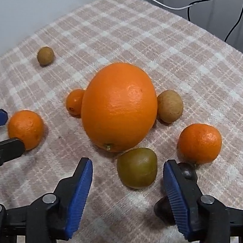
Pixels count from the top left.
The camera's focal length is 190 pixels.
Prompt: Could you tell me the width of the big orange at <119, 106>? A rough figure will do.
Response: about 0.06m

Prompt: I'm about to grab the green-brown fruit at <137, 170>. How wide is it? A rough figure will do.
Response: about 0.03m

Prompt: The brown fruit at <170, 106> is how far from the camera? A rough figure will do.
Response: about 0.16m

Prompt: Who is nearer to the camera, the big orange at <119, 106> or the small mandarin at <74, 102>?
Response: the big orange

